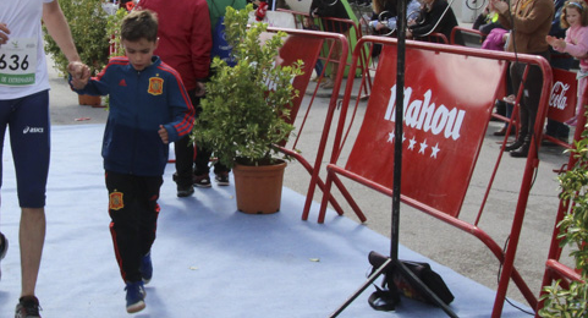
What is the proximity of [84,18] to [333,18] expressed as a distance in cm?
345

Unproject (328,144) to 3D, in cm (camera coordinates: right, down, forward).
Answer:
(33, -14, 1010)

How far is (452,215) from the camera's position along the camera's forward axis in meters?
5.15

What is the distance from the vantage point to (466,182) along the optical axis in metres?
5.15

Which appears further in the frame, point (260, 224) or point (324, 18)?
point (324, 18)

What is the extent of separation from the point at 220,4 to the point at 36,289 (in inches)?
134

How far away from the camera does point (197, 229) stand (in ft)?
21.0

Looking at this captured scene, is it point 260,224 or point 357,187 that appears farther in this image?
point 357,187

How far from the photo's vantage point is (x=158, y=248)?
5.88 metres

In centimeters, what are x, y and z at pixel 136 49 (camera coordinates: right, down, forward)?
(-74, -51, 458)

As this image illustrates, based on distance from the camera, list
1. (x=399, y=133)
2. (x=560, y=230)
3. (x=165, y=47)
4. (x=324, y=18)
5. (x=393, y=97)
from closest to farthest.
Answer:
(x=560, y=230) < (x=399, y=133) < (x=393, y=97) < (x=165, y=47) < (x=324, y=18)

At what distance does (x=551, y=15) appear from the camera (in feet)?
31.2

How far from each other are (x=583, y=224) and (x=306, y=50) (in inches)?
169

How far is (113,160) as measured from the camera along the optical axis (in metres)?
4.66

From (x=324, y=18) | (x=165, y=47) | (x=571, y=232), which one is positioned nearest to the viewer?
(x=571, y=232)

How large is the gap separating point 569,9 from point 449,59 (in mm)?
4544

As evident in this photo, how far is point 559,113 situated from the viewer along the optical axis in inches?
329

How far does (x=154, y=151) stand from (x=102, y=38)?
8987mm

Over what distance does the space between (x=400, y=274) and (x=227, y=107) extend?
2180mm

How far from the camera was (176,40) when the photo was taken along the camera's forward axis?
7.05m

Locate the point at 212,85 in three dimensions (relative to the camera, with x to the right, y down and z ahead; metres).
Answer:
(-0.56, -0.51, 6.76)

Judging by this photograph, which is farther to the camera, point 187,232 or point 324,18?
point 324,18

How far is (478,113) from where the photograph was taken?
5235mm
